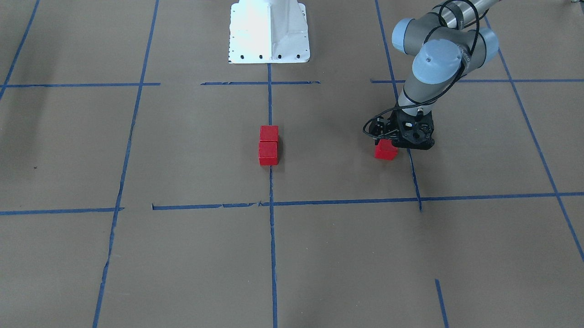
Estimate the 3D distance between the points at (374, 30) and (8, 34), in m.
1.21
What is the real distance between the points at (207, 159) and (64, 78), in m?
0.54
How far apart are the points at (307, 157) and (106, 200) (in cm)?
54.4
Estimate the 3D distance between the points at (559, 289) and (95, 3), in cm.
165.1
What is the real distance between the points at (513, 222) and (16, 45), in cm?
158.2
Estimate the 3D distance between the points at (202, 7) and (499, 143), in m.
1.08
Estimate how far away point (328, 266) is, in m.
0.78
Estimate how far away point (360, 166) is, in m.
0.89
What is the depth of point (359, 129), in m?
0.94
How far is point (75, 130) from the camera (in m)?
0.90
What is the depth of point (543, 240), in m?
0.83
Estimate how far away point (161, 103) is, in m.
0.95
